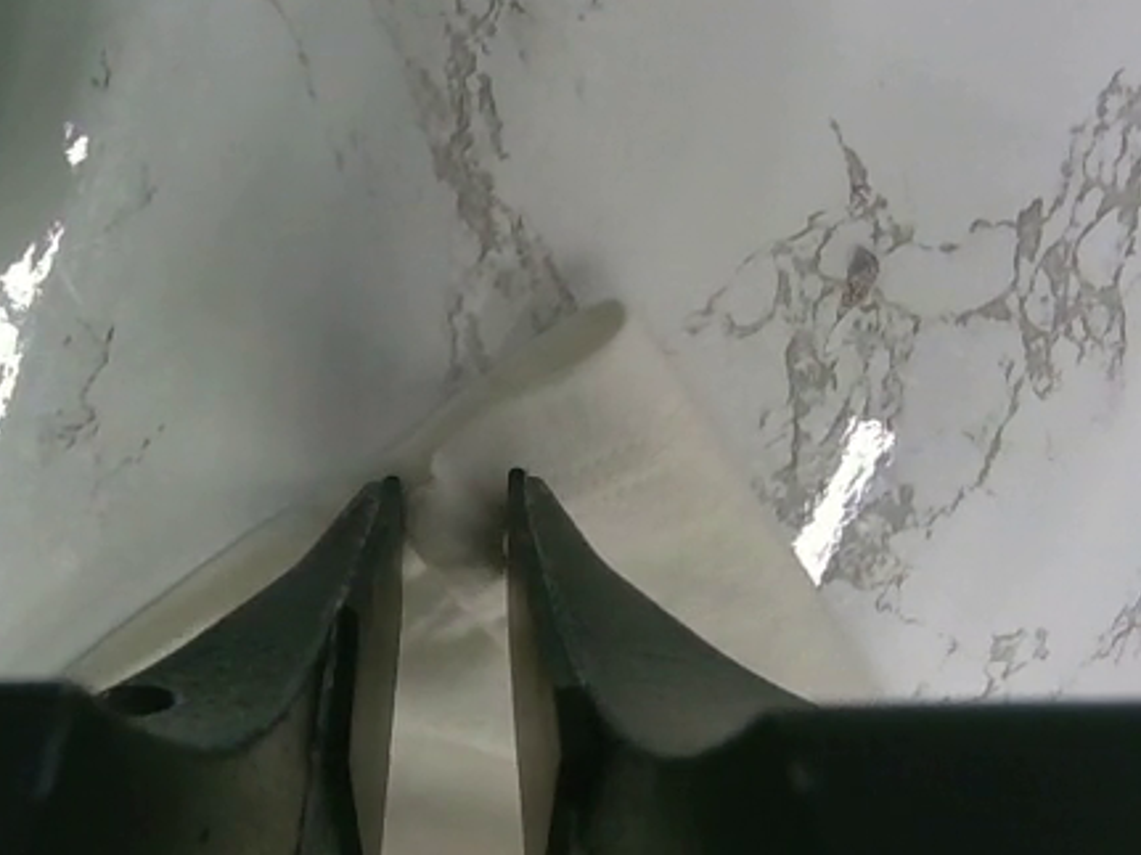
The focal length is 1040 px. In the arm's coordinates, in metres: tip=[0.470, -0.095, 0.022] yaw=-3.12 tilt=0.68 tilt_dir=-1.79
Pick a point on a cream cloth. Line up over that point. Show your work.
Cream cloth: at (586, 406)
Spot straight below the gripper: (442, 491)
Error right in the image: about 0.021 m
Error up in the image: about 0.013 m
Image right, in the arm's axes = (cos(yaw), sin(yaw)) = (cos(-3.12), sin(-3.12)) = (-1.000, -0.022)
Image up, in the arm's axes = (-sin(yaw), cos(yaw)) = (0.022, -1.000)
Move = error right * image right + error up * image up = 0.021 * (-1.000, -0.022) + 0.013 * (0.022, -1.000) = (-0.021, -0.013) m
Goal = tip + move = (0.470, -0.095) + (-0.021, -0.013) = (0.449, -0.108) m
Distance to move = sqrt((-0.021)^2 + (-0.013)^2) = 0.025 m
Lined up to begin with (within 0.02 m)? 0.025 >= 0.02, so no
